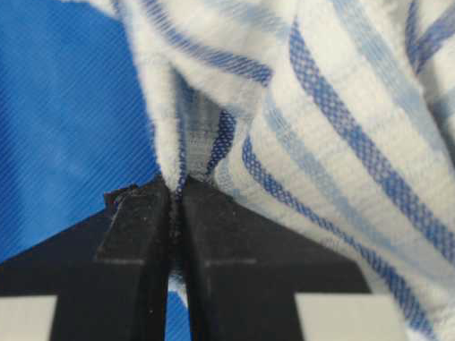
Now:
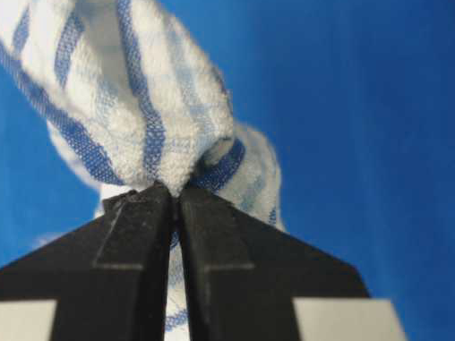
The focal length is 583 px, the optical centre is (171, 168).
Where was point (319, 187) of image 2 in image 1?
out of view
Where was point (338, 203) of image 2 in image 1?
out of view
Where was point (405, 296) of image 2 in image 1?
out of view
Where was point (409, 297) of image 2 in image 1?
out of view
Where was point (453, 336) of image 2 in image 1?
out of view
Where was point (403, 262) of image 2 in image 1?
out of view
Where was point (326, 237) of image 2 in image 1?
out of view
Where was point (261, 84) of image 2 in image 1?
out of view
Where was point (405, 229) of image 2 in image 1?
out of view
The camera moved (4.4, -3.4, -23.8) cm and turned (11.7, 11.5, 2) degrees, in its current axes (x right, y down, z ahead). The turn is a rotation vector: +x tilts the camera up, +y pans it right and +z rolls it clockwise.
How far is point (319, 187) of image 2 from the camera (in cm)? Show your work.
In image 1: out of view, so can't triangulate
Depth ≈ 42.3 cm
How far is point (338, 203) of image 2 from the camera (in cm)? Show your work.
In image 1: out of view, so can't triangulate
Depth ≈ 42.2 cm
